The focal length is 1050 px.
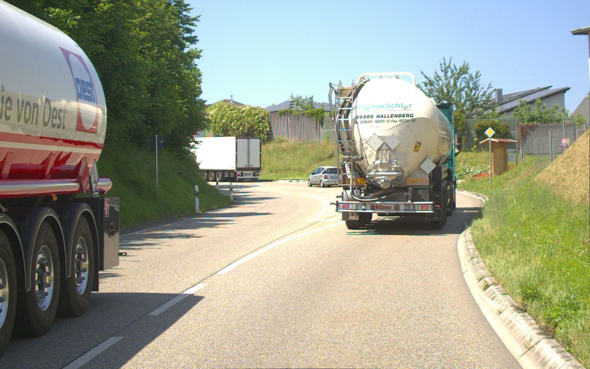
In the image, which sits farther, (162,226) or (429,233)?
(162,226)

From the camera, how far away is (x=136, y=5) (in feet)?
148

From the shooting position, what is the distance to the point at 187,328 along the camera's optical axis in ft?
33.4

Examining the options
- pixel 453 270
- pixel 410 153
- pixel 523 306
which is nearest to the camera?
pixel 523 306

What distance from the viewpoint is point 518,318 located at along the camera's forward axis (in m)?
9.74

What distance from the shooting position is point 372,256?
18.9 metres

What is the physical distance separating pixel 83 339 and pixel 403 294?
4655 mm

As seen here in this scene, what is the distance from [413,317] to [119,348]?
11.1 feet

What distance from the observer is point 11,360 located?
8377mm

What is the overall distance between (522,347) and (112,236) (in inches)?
204

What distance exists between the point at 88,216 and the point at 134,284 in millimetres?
3230

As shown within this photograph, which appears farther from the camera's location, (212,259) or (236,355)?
(212,259)

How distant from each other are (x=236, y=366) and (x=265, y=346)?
0.87 metres

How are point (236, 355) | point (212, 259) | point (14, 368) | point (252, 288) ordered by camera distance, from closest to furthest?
point (14, 368)
point (236, 355)
point (252, 288)
point (212, 259)

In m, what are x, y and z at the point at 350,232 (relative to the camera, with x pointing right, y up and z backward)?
(1.44, -1.29, -26.49)

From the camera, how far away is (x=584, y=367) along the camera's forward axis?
23.6ft

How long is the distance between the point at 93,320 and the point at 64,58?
2.65 metres

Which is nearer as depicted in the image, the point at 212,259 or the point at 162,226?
the point at 212,259

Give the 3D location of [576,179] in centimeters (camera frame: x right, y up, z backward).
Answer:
(706, 3, -2618)

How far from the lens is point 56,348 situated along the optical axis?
9074mm

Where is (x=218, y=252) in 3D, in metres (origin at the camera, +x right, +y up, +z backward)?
(-1.37, -1.31, -19.45)

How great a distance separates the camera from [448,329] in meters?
10.0

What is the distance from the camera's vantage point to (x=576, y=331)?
26.1ft
